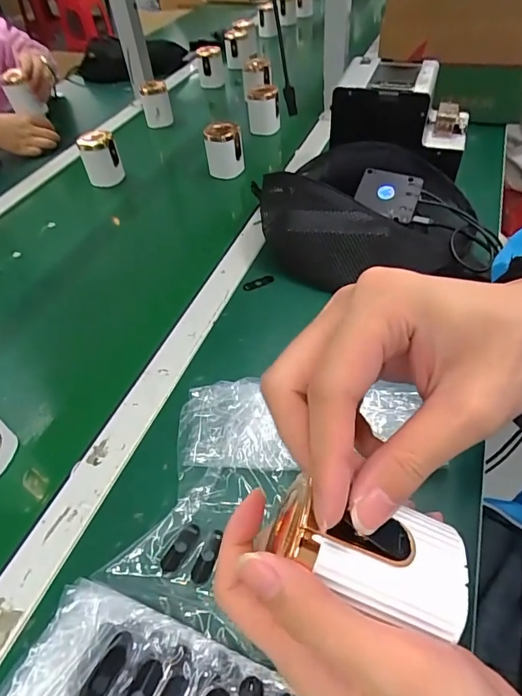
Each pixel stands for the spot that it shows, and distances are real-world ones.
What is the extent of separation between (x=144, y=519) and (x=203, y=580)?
0.242 ft

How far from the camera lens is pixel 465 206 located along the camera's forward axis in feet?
1.882

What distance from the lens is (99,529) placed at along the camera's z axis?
0.365m

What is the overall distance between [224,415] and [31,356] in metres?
0.403

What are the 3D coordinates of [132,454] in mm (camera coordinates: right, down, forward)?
(-118, 98, 408)

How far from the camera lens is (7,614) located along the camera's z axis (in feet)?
1.077

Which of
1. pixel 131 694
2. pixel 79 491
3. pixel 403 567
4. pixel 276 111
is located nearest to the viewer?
pixel 403 567

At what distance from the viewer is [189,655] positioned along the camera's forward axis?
0.904 feet

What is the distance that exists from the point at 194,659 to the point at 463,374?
0.240 meters

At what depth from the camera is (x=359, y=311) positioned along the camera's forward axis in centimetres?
16.9

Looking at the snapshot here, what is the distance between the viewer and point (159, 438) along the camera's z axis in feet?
1.364

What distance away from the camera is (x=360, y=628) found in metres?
0.155

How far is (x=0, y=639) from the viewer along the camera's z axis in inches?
12.51

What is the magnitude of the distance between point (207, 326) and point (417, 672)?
0.414 m

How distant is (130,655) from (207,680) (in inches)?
1.99

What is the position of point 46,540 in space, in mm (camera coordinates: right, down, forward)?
(-174, 157, 361)

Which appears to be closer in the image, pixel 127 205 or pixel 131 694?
pixel 131 694

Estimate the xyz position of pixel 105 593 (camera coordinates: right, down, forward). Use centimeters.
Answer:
(-11.0, 17.3, 31.3)

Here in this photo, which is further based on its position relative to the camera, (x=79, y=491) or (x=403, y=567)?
(x=79, y=491)

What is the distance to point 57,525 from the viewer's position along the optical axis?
37.0 cm

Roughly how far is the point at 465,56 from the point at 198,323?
0.655 meters

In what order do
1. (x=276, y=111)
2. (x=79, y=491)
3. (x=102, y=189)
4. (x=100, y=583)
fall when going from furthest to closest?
(x=276, y=111)
(x=102, y=189)
(x=79, y=491)
(x=100, y=583)
